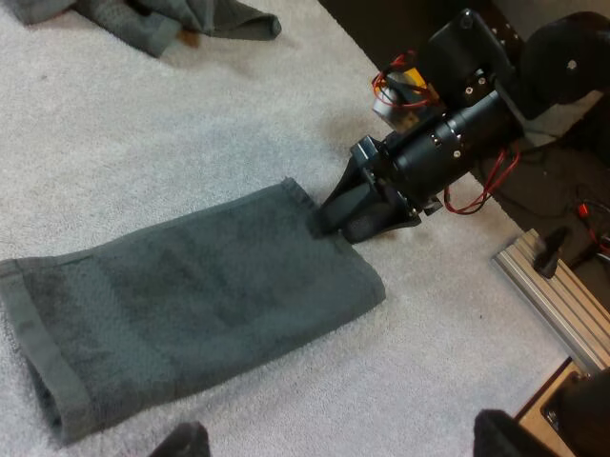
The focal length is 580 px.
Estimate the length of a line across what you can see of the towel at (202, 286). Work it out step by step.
Actual size ≈ 25.0 cm
Endpoints: (26, 356), (323, 239)
Size in the image = √((323 − 26)² + (356 − 239)²) = 319 px
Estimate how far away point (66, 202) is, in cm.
42.7
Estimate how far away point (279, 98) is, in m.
0.595
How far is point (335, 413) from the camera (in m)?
0.441
